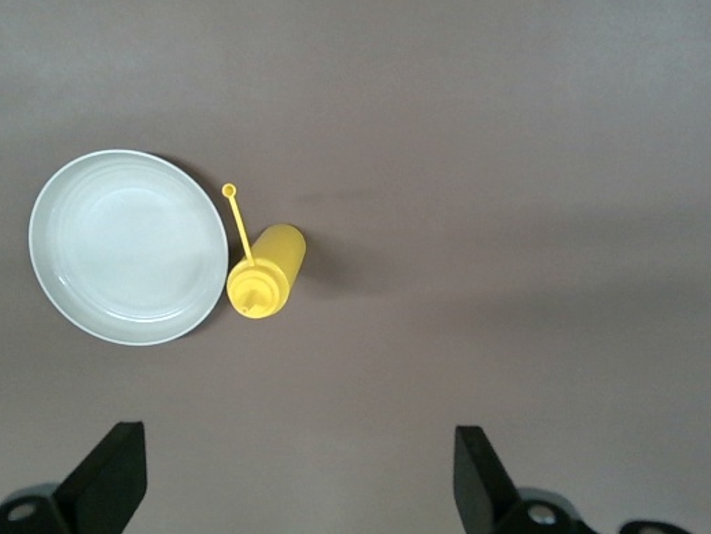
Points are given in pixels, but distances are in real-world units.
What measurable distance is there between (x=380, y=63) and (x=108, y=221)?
0.311 meters

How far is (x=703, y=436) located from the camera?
590 millimetres

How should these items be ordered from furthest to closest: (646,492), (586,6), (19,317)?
(646,492)
(19,317)
(586,6)

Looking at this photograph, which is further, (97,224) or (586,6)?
(97,224)

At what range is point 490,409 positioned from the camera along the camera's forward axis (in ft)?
1.911

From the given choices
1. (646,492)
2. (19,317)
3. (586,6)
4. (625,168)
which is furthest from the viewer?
(646,492)

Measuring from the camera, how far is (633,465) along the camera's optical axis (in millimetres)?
601

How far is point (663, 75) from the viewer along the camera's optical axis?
0.488 metres

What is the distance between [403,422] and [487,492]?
1.598 ft

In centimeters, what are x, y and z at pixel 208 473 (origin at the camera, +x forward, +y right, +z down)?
(60.9, -17.0, 23.6)

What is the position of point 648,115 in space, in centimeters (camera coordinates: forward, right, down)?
(49.7, 27.7, -14.3)

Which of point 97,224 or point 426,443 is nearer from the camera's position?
point 97,224

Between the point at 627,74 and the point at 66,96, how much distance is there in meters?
0.533

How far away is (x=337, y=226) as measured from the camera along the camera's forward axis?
1.729 ft

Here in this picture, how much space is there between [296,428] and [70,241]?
1.022 ft

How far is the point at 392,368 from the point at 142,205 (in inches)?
12.10

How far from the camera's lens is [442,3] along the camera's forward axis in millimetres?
471

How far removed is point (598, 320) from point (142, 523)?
56.8cm

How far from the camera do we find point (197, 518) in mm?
626

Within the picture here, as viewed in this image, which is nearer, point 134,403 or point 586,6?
point 586,6

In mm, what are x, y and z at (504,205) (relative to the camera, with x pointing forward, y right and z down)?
(521, 146, -61)

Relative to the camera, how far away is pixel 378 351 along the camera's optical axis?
56.5 cm

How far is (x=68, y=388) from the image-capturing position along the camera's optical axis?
22.87 inches
